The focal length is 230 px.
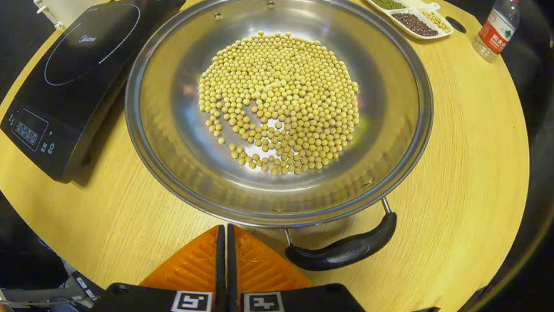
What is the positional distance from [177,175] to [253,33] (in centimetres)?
21.3

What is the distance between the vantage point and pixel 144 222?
20.4 centimetres

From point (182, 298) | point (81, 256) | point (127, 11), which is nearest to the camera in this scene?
point (182, 298)

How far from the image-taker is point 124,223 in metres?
0.201

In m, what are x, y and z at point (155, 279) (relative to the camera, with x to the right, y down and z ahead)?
(-0.048, 0.064, 0.076)

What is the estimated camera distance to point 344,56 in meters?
0.239

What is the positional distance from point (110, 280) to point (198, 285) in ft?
0.692

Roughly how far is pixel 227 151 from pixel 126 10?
1.091 feet

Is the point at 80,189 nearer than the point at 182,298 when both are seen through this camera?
No

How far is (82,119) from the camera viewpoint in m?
0.180

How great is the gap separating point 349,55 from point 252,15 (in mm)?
130

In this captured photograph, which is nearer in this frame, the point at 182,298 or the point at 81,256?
the point at 182,298

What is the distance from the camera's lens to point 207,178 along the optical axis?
18.2 cm

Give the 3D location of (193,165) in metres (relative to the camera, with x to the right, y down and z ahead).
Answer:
(-0.070, 0.010, 0.185)

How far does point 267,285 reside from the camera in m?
0.086

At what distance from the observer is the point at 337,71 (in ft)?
0.785

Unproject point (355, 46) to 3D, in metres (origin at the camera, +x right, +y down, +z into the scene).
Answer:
(0.098, -0.138, 0.228)

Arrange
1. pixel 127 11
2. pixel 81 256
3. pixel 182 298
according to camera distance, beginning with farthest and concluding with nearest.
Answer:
pixel 127 11
pixel 81 256
pixel 182 298

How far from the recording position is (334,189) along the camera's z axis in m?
0.181

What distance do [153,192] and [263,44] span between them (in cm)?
23.3

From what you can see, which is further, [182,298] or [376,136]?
[376,136]

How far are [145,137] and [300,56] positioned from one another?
0.198 meters

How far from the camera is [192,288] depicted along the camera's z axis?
7.6 centimetres
